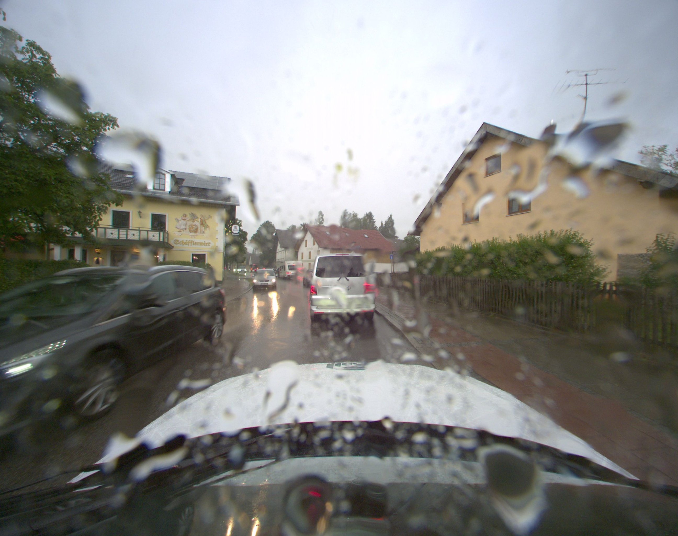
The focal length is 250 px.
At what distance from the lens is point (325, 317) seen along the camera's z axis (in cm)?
662

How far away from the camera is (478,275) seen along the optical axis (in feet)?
26.9

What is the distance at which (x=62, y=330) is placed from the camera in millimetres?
2658

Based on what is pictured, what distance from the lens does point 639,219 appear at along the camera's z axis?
323 inches

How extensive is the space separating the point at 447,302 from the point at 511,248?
340 centimetres

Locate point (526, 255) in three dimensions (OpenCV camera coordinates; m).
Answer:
(4.54, -0.26, 6.32)

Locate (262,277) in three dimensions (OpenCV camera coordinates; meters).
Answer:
(-6.27, 0.79, 19.61)

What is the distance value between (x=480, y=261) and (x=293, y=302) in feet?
19.3

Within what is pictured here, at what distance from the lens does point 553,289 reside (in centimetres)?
542

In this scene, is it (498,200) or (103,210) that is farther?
(498,200)

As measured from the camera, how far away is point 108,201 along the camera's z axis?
9385 millimetres

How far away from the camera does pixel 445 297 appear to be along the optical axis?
32.3 feet

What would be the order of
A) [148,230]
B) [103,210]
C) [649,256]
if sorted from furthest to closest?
[148,230] > [103,210] > [649,256]

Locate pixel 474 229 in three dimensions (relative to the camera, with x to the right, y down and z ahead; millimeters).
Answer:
(7121, -1957, 13787)

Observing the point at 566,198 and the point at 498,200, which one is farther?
the point at 498,200

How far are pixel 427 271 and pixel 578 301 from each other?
663cm

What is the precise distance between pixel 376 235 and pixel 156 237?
37.8m

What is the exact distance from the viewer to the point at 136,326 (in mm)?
3127

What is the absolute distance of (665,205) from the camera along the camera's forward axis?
8.05 meters

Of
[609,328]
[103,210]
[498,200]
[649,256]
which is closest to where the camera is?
[609,328]

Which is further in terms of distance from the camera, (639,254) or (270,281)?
(270,281)

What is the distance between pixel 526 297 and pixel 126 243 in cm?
2284

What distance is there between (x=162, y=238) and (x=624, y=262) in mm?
24337
